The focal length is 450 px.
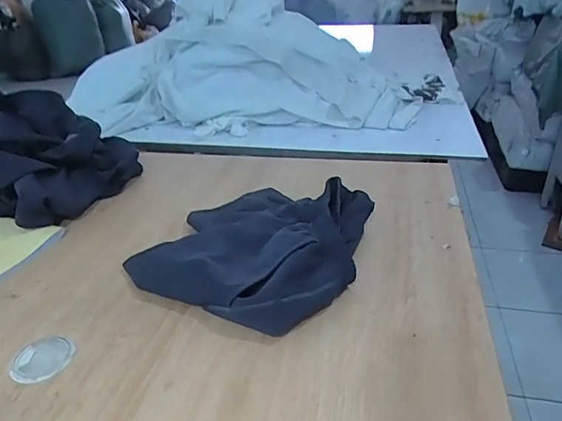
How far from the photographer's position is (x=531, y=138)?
2.177m

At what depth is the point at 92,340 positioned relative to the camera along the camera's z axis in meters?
0.539

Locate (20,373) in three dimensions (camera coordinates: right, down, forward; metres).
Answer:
(-0.285, 0.178, 0.496)

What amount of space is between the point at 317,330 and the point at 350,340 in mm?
41

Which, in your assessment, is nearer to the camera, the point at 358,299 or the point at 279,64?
the point at 358,299

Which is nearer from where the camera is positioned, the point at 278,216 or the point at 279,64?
the point at 278,216

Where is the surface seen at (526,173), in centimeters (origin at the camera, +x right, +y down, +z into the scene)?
(122.6, -18.6, 226.2)

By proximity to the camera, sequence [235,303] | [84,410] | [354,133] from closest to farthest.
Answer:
[84,410] → [235,303] → [354,133]

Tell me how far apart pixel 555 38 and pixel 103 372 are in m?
2.430

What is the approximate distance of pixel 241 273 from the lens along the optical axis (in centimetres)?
56.4

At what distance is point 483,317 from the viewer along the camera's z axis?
0.535 m

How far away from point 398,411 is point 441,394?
4.9 centimetres

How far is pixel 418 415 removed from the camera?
0.435m

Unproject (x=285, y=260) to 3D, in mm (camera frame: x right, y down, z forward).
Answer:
(5, 61, 558)

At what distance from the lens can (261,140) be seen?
1.126 m

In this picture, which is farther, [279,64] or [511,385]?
[511,385]

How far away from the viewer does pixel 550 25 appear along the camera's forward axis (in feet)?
7.412

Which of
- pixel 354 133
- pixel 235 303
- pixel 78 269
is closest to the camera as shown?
pixel 235 303

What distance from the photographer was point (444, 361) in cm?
48.2

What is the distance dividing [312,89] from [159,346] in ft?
2.801

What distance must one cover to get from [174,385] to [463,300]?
0.354m

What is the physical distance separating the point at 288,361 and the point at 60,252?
1.381 ft

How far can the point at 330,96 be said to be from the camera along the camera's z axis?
118.6cm
